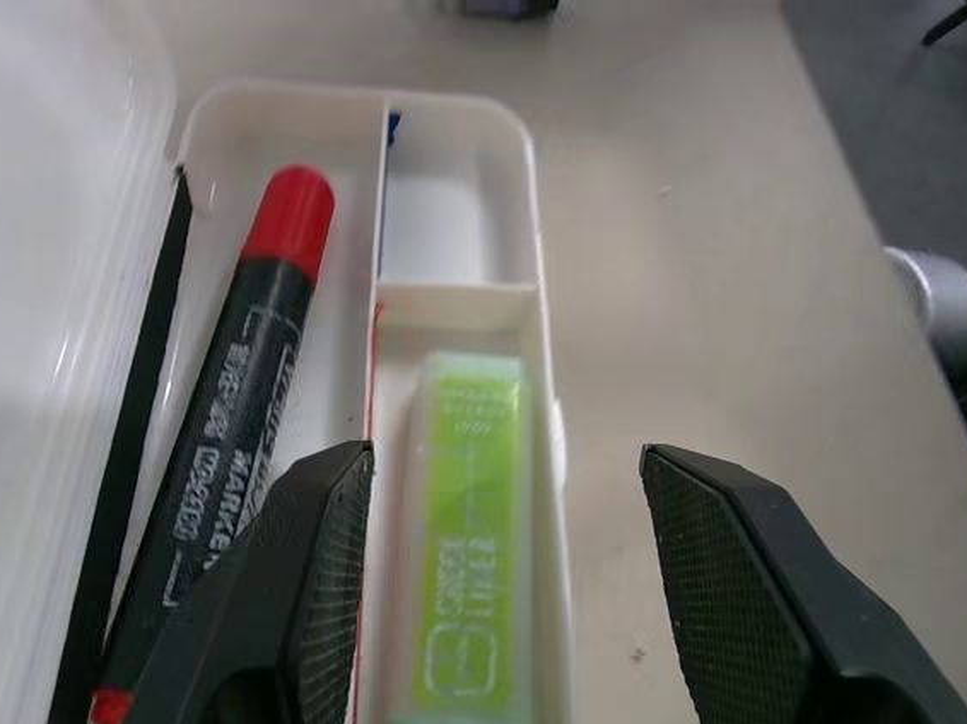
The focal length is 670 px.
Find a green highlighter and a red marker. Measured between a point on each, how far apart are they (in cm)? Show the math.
Green highlighter: at (470, 583), depth ~ 11.6 cm
Red marker: at (236, 444), depth ~ 12.4 cm
Gap in the image plane ~ 4.9 cm
Depth gap = 12.4 - 11.6 = 0.8 cm
Total distance = sqrt(gap in the image plane**2 + depth gap**2) = sqrt(4.9**2 + 0.8**2) = 5.0 cm
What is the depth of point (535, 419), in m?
0.140
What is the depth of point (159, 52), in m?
0.162
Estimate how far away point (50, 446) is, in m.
0.119
